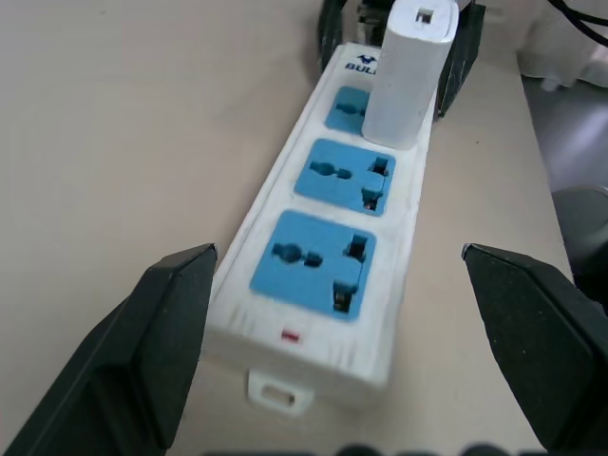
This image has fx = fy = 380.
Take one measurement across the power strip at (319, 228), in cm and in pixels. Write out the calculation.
True size ≈ 5.8 cm
Edges: (247, 215), (412, 245)
Apparent size = √((412 − 247)² + (245 − 215)²) = 168 px
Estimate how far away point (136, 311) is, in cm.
6.6
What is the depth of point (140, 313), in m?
0.07
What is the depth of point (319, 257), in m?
0.12
